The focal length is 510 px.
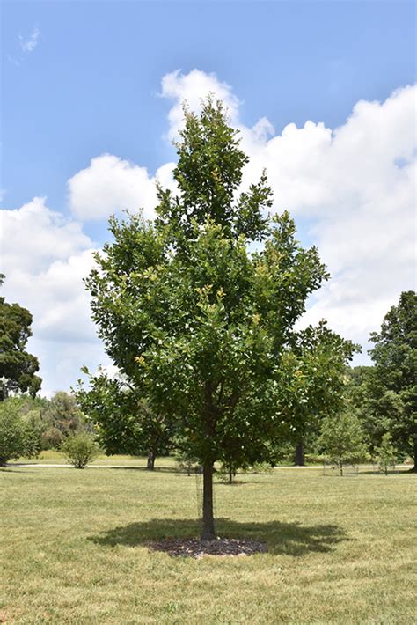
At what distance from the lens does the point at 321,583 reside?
9008mm

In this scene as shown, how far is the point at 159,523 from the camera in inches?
614

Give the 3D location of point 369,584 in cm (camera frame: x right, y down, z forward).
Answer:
(281, 475, 884)

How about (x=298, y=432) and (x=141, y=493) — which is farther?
(x=141, y=493)

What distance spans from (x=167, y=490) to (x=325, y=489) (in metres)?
8.25

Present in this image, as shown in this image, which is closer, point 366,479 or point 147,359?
point 147,359

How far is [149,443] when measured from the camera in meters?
12.6

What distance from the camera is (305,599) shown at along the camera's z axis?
320 inches

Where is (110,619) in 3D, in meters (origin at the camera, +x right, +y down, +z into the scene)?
(-1.40, 4.38, 7.25)

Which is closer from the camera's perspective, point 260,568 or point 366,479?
point 260,568

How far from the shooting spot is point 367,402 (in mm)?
46125

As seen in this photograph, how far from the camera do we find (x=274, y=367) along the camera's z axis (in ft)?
37.2

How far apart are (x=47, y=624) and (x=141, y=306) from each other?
6.75 m

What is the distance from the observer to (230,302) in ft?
40.3

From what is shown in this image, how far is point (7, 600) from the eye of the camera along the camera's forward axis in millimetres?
8023

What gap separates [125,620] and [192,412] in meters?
5.48

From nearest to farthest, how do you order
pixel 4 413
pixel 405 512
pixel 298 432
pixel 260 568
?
pixel 260 568 < pixel 298 432 < pixel 405 512 < pixel 4 413

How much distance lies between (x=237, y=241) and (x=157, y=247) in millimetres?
2077

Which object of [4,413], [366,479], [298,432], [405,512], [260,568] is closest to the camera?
[260,568]

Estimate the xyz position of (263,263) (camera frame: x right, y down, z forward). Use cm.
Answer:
(132, -118, 1222)

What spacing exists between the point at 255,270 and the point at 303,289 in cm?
162

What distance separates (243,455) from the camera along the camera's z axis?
12227mm

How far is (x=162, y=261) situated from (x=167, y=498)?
13516 millimetres
